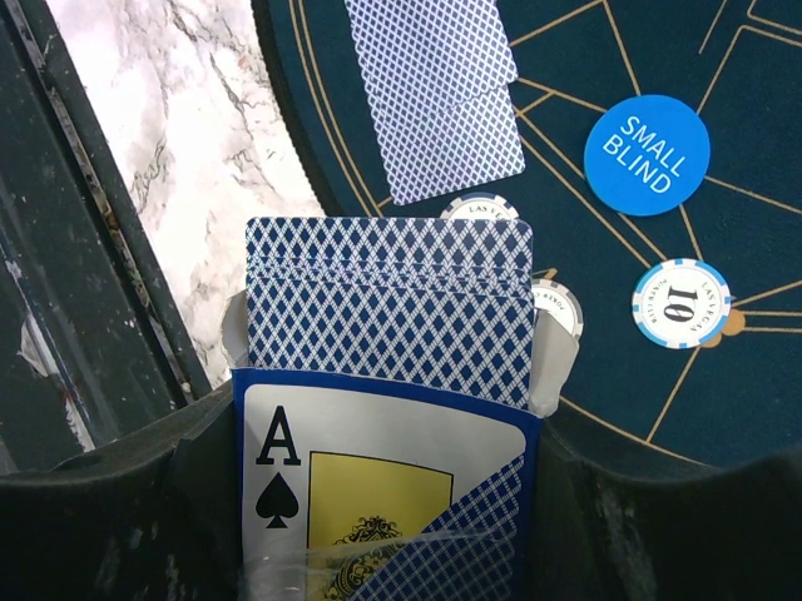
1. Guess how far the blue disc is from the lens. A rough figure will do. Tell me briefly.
Roughly 208 mm from the viewpoint.
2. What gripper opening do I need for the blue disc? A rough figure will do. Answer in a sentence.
It's about 51 mm across.
